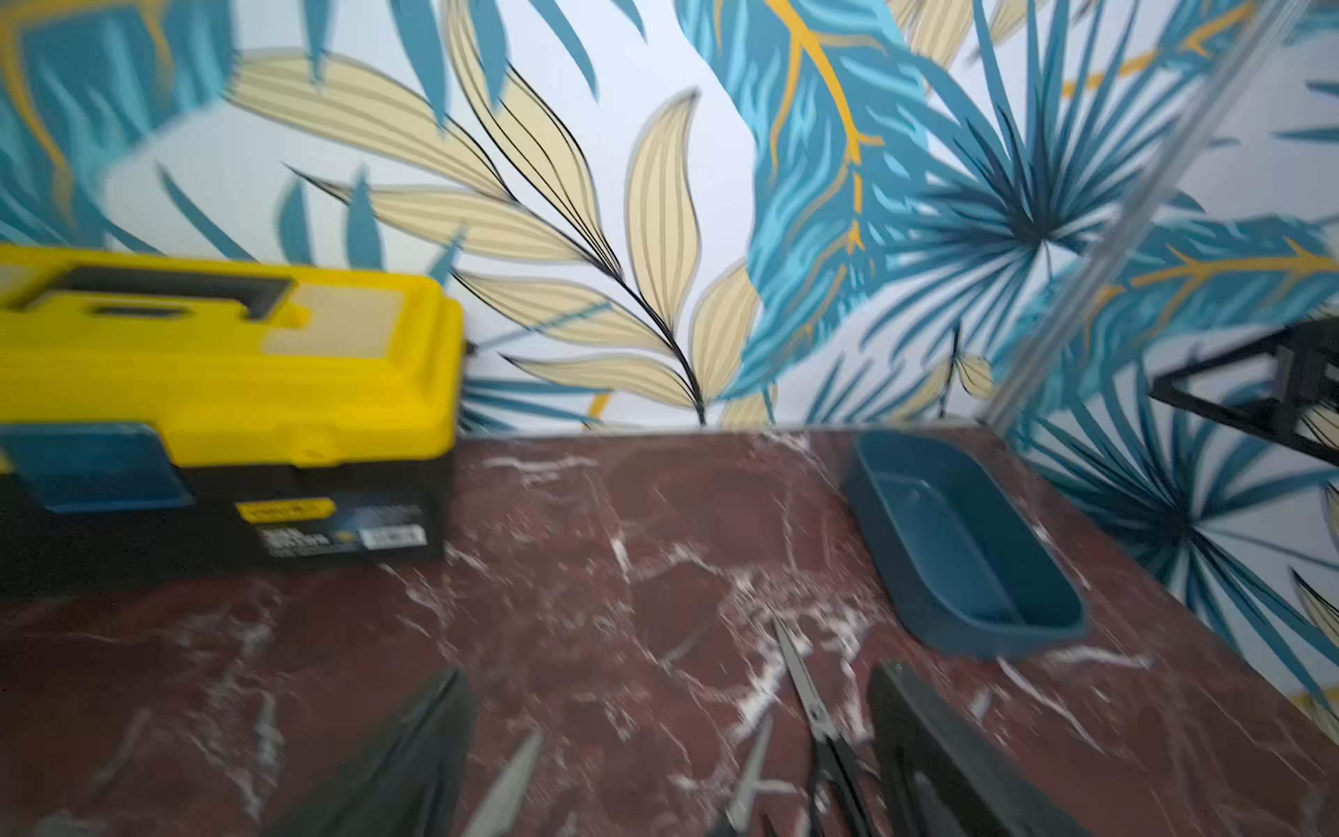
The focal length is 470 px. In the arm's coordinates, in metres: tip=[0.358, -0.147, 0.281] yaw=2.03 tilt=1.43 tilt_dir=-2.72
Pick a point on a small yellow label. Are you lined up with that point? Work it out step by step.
Small yellow label: pixel (314, 507)
Where the gripper would land if lowered straight down: below the picture
Offset right in the picture ≈ -0.210 m
Offset up in the picture ≈ 0.184 m
Picture right, in the arm's axes = (cos(yaw), sin(yaw)) = (cos(2.03), sin(2.03)) = (-0.443, 0.896)
Picture up, in the arm's axes = (-sin(yaw), cos(yaw)) = (-0.896, -0.443)
Move = offset right × picture right + offset up × picture up = -0.210 × (-0.443, 0.896) + 0.184 × (-0.896, -0.443) = (-0.072, -0.270) m
Goal = tip + move = (0.358, -0.147) + (-0.072, -0.270) = (0.286, -0.417) m
Distance to move = √((-0.072)² + (-0.270)²) = 0.279 m
Lined up (within 0.02 m)? 0.279 ≥ 0.02, so no
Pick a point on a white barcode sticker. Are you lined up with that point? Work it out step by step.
White barcode sticker: pixel (388, 536)
Where the gripper would land if lowered straight down: below the picture
Offset right in the picture ≈ -0.171 m
Offset up in the picture ≈ 0.197 m
Picture right, in the arm's axes = (cos(yaw), sin(yaw)) = (cos(2.03), sin(2.03)) = (-0.443, 0.896)
Picture up, in the arm's axes = (-sin(yaw), cos(yaw)) = (-0.896, -0.443)
Move = offset right × picture right + offset up × picture up = -0.171 × (-0.443, 0.896) + 0.197 × (-0.896, -0.443) = (-0.101, -0.240) m
Goal = tip + move = (0.358, -0.147) + (-0.101, -0.240) = (0.257, -0.387) m
Distance to move = √((-0.101)² + (-0.240)²) = 0.260 m
Lined up (within 0.02 m)? 0.260 ≥ 0.02, so no
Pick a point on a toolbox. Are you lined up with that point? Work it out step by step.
Toolbox: pixel (230, 405)
Where the gripper would land if lowered straight down: below the picture
Offset right in the picture ≈ -0.236 m
Offset up in the picture ≈ 0.177 m
Picture right, in the arm's axes = (cos(yaw), sin(yaw)) = (cos(2.03), sin(2.03)) = (-0.443, 0.896)
Picture up, in the arm's axes = (-sin(yaw), cos(yaw)) = (-0.896, -0.443)
Move = offset right × picture right + offset up × picture up = -0.236 × (-0.443, 0.896) + 0.177 × (-0.896, -0.443) = (-0.054, -0.290) m
Goal = tip + move = (0.358, -0.147) + (-0.054, -0.290) = (0.304, -0.437) m
Distance to move = √((-0.054)² + (-0.290)²) = 0.295 m
Lined up (within 0.02 m)? 0.295 ≥ 0.02, so no
